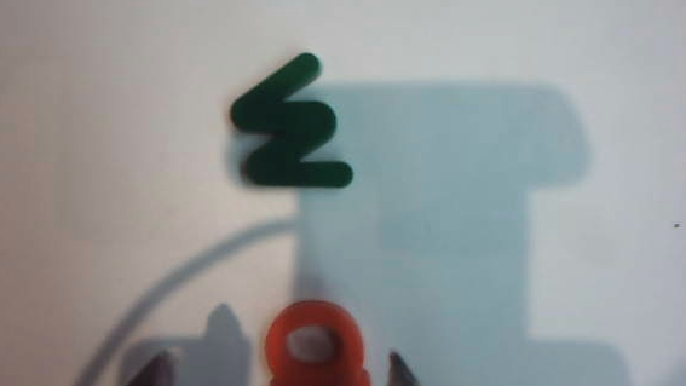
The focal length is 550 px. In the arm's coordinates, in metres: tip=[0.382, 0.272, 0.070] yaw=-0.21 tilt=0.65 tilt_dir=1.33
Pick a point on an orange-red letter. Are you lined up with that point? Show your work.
Orange-red letter: at (316, 350)
Going straight down, the gripper lands at: (290, 326)
Gap right in the image ≈ 0.006 m
Gap up in the image ≈ -0.005 m
Image right, in the arm's axes = (cos(yaw), sin(yaw)) = (cos(-0.21), sin(-0.21)) = (0.978, -0.208)
Image up, in the arm's axes = (-sin(yaw), cos(yaw)) = (0.208, 0.978)
Move = gap right × image right + gap up × image up = 0.006 × (0.978, -0.208) + (-0.005) × (0.208, 0.978) = (0.005, -0.006) m
Target = tip + move = (0.382, 0.272) + (0.005, -0.006) = (0.387, 0.266) m
Distance to move = √(0.005² + (-0.006)²) = 0.008 m
Lined up (within 0.02 m)? 0.008 < 0.02, so yes
